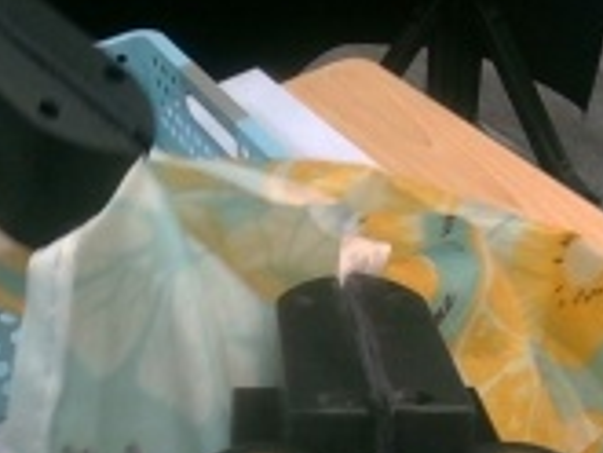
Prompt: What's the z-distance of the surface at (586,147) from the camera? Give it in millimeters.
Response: 1599 mm

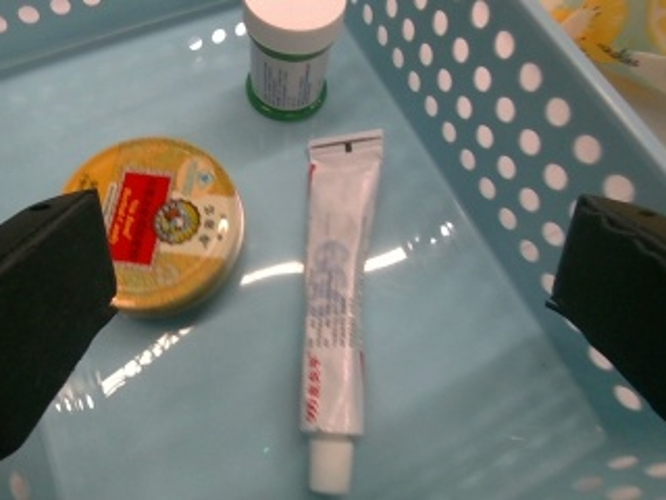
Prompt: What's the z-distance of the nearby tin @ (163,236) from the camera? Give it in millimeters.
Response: 162 mm

